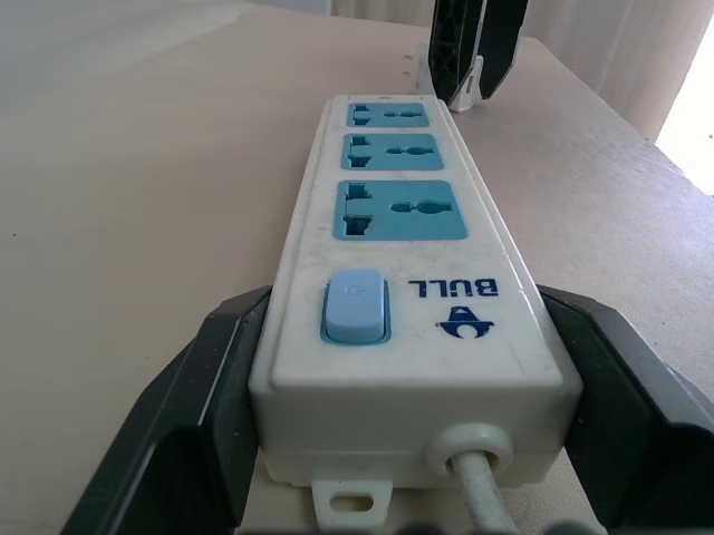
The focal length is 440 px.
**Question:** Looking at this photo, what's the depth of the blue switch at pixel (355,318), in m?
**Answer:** It's roughly 0.078 meters from the lens.

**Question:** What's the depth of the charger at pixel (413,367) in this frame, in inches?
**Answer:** Around 2.9 inches.

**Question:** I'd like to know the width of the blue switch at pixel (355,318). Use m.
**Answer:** roughly 0.011 meters

